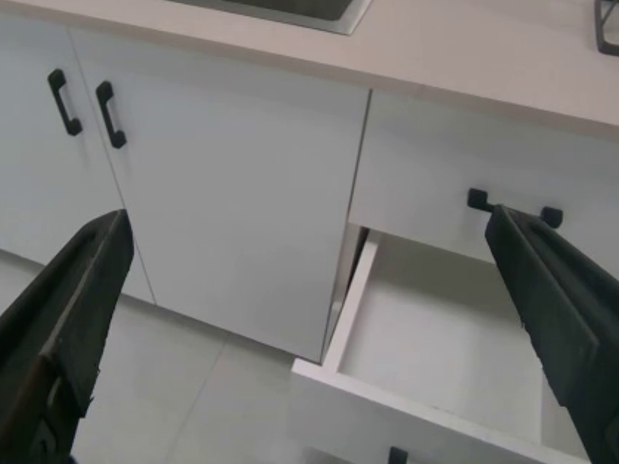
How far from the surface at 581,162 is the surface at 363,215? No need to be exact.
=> around 27 centimetres
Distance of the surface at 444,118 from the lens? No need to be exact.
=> around 53 centimetres
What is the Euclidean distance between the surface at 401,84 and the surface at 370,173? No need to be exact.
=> around 14 centimetres
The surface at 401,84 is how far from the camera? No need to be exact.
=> around 51 centimetres
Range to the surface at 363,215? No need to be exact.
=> around 68 centimetres
